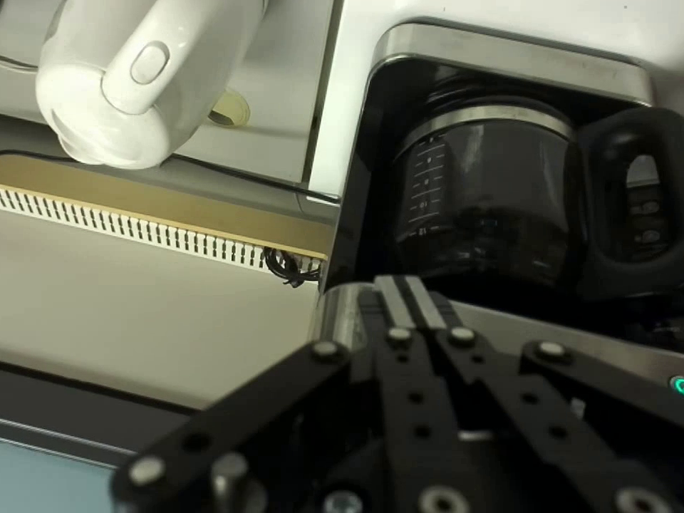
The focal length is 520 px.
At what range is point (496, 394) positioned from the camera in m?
0.10

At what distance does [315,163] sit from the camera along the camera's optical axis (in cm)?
57.2

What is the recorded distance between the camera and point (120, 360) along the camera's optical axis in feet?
2.06

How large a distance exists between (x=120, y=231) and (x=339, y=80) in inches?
15.73

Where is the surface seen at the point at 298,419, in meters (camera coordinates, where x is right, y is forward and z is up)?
(-0.009, 0.107, -0.034)

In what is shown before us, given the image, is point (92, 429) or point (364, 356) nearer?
point (364, 356)

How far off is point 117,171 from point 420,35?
0.49 meters

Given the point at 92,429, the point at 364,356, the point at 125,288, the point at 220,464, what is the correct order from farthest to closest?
the point at 125,288, the point at 92,429, the point at 364,356, the point at 220,464

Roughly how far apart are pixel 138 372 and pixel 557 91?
0.54 meters

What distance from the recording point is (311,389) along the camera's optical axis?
0.11 metres

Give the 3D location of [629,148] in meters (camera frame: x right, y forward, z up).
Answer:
(0.185, 0.353, 0.070)

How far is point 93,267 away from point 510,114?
56.3cm

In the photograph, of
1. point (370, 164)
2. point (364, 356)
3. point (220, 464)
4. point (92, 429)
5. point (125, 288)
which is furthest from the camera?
point (125, 288)

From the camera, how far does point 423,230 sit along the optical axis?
0.34 metres

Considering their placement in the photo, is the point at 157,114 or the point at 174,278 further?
the point at 174,278

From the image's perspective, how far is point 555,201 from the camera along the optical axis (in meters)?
0.34

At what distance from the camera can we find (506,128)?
358 mm

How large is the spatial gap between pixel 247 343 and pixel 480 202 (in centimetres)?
41.5

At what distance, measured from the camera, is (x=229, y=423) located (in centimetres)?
9.6

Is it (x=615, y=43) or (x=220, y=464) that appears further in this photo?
(x=615, y=43)

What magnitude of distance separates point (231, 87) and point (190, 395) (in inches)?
15.36

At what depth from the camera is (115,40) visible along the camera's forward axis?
373mm

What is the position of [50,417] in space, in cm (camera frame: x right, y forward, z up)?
(-33.8, 58.4, -18.7)
